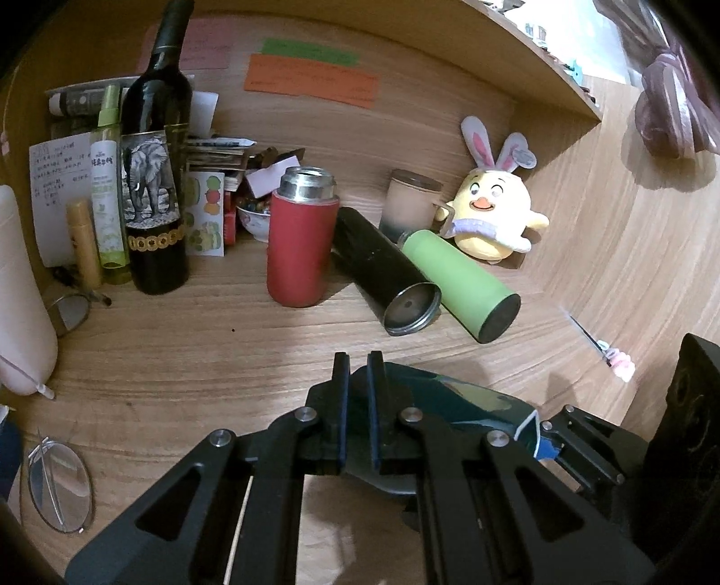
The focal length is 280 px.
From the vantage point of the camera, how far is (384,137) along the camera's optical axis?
1.365 ft

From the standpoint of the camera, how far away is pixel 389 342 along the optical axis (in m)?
0.257

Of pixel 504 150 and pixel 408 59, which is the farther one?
pixel 504 150

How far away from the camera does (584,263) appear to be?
14.28 inches

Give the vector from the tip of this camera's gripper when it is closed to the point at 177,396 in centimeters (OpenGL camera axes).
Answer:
(-13.0, -3.9, -2.4)

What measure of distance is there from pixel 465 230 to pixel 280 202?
33.4cm

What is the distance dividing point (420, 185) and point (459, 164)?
17.2cm

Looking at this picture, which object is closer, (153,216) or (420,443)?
(420,443)

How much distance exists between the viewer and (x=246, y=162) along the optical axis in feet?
0.900

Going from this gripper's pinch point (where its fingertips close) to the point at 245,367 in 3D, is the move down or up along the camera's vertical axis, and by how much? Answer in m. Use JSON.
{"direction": "down", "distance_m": 0.024}

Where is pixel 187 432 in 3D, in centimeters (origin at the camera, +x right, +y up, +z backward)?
(-11.1, -9.1, -13.6)

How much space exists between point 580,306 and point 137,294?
645 millimetres

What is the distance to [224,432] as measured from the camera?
70 mm

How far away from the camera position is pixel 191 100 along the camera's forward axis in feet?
0.625

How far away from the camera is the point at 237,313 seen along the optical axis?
24.3 cm

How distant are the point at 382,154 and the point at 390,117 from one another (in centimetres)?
6.9

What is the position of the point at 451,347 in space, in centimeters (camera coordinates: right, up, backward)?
(9.4, -5.7, -26.9)

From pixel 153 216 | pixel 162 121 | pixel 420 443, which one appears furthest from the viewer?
pixel 153 216

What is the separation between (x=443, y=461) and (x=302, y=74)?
455mm

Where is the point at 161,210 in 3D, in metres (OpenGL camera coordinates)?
(-0.177, 0.072, -0.192)

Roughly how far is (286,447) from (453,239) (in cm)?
53.3

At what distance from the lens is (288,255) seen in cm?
23.5

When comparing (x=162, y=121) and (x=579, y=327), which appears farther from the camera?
(x=579, y=327)

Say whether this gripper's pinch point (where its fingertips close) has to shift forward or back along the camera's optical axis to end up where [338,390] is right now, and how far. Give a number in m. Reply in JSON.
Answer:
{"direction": "back", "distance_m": 0.039}

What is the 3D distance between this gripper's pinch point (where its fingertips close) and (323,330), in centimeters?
12.5

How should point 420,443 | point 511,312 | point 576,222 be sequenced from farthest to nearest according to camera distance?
point 576,222 → point 511,312 → point 420,443

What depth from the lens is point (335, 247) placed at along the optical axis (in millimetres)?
335
